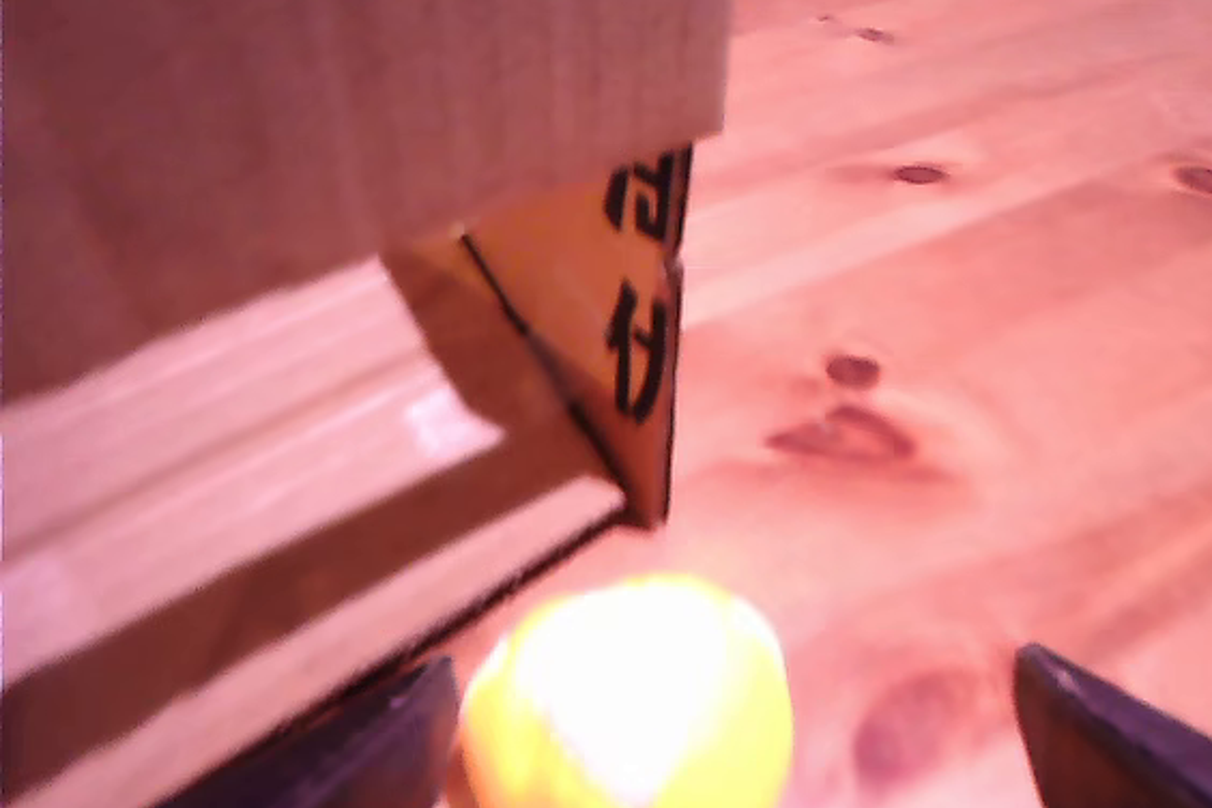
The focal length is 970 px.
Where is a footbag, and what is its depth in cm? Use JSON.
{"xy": [630, 748], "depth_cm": 14.5}
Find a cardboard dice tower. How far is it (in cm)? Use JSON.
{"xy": [325, 265], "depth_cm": 12.6}
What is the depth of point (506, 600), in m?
0.212
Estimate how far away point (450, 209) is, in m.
0.135
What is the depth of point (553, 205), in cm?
20.0
